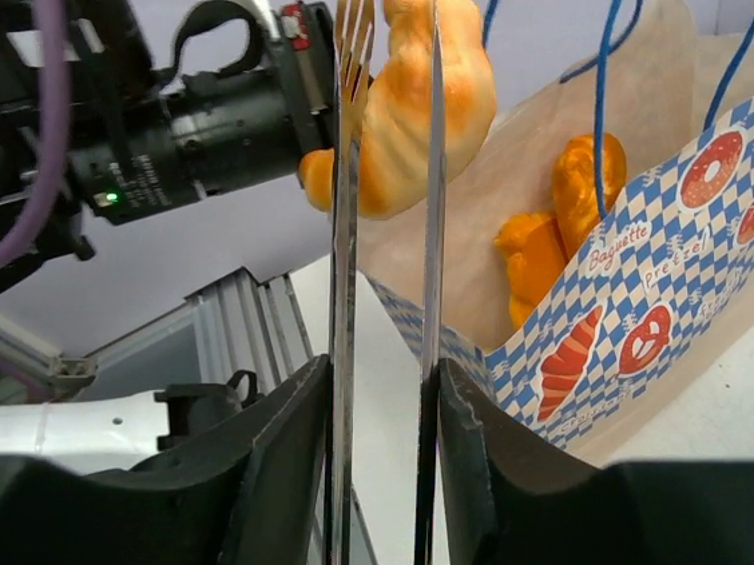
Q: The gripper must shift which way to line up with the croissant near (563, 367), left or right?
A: right
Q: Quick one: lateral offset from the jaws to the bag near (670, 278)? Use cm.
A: right 16.2
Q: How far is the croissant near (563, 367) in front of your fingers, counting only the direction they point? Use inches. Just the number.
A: 2.9
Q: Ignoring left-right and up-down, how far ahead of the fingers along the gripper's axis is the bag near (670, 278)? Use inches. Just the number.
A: 5.1
